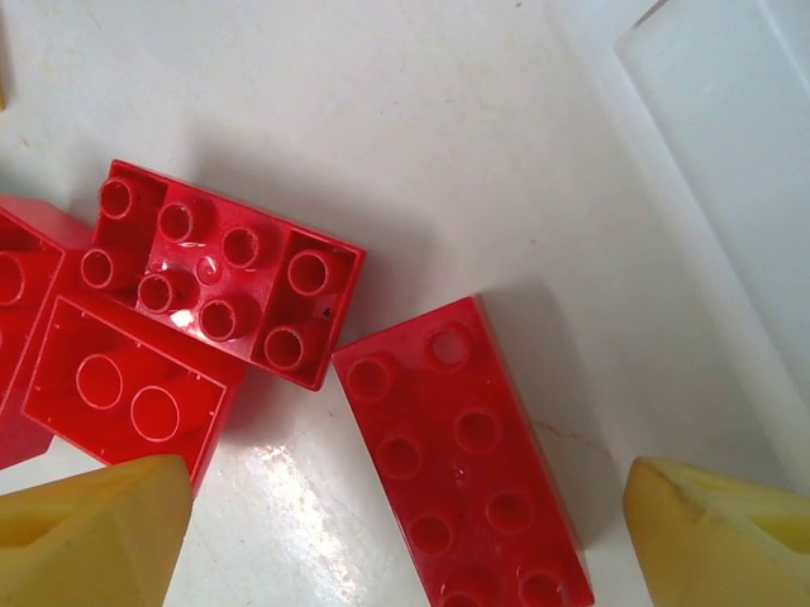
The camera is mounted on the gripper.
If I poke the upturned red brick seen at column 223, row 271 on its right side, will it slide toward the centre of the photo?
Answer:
No
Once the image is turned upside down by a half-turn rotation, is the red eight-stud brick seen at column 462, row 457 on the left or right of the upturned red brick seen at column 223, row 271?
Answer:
Left
